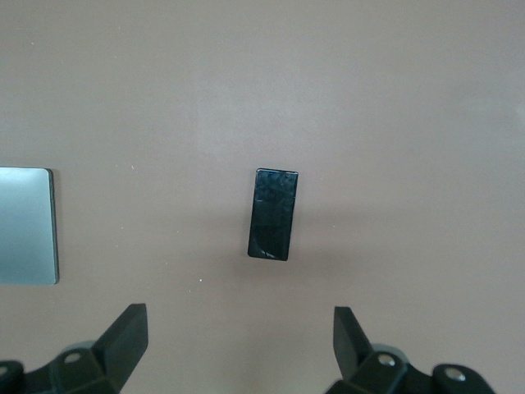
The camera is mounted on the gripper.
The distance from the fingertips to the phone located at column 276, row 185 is 394mm.
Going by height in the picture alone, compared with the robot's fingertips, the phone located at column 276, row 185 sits higher.
